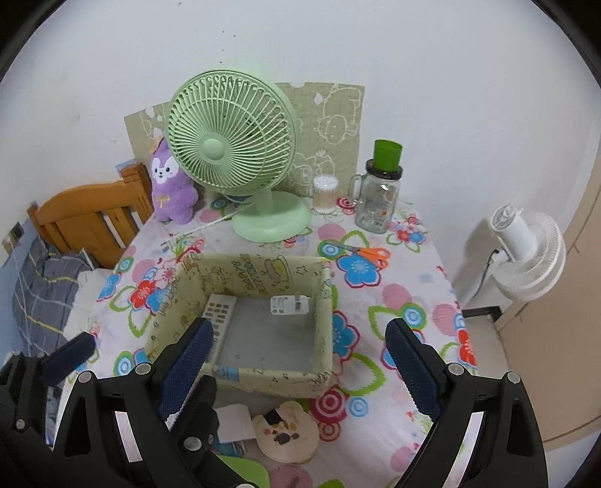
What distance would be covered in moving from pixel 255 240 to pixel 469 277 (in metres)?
0.901

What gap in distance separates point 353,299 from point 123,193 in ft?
2.275

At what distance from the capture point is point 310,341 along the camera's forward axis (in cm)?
30.8

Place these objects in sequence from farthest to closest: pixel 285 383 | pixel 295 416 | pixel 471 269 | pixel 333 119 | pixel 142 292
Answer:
1. pixel 471 269
2. pixel 333 119
3. pixel 142 292
4. pixel 295 416
5. pixel 285 383

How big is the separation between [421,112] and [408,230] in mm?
288

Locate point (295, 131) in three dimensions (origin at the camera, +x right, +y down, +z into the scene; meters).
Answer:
(-0.005, -0.170, 0.279)

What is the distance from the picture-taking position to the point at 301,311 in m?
0.281

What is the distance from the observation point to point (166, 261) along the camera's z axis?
1.421 feet

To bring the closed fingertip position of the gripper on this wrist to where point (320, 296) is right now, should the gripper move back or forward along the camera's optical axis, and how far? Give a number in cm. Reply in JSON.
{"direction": "forward", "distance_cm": 13.9}

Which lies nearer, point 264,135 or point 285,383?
point 285,383

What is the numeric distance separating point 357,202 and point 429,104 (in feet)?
1.012

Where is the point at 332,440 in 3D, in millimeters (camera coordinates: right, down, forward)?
(42, 225, 215)

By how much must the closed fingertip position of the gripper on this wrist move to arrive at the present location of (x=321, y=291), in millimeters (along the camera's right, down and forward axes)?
(26, 5, 146)

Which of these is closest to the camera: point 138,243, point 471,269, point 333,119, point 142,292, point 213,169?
point 213,169

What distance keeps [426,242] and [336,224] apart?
0.207 meters

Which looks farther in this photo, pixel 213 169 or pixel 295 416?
pixel 213 169

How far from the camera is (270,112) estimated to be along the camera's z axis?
0.829 ft

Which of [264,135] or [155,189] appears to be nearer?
[264,135]

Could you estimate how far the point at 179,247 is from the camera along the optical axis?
1.516 feet

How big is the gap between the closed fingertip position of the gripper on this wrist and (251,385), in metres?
0.135

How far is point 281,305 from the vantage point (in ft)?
0.935

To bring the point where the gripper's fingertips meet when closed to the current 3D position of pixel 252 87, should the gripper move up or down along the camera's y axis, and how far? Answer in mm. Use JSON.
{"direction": "up", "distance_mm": 250}

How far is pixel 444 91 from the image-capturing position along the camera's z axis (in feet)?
1.147

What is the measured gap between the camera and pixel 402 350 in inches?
3.60

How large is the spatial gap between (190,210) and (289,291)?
355 mm

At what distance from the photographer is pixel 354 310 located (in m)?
0.349

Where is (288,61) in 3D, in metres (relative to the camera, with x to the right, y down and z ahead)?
(-0.022, -0.404, 0.351)
